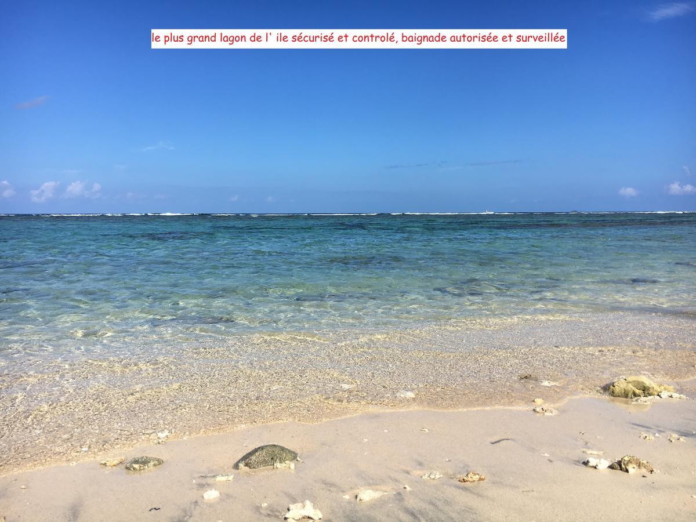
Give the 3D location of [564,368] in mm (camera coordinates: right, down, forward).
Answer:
(2009, 998, 4699)

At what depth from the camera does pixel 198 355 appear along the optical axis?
5145mm

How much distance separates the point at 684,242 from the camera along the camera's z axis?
20891 millimetres

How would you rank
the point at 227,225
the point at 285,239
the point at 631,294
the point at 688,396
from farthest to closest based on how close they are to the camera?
the point at 227,225 → the point at 285,239 → the point at 631,294 → the point at 688,396

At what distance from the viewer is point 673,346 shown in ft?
17.9

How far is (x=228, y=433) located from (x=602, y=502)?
2208 millimetres

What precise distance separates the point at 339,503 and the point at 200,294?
647cm

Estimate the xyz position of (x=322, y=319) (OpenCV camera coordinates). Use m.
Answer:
(-0.34, 0.78, 6.80)

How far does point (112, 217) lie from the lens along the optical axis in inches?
3039

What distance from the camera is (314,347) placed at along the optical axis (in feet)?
17.9

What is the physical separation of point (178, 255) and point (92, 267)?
11.0 feet

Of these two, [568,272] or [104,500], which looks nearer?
[104,500]

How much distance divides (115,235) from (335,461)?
83.4ft

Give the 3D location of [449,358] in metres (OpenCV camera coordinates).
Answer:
(1.01, 0.97, 5.03)

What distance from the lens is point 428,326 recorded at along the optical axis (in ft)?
21.1

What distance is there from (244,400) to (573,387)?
269 centimetres

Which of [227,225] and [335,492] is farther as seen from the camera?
[227,225]

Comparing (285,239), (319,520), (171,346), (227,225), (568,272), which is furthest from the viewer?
(227,225)

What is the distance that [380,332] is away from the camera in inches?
240

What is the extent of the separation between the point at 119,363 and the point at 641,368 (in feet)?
16.2

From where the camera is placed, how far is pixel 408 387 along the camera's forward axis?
421 centimetres

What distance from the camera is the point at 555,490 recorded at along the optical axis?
2.56 metres

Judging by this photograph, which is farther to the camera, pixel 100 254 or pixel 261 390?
pixel 100 254
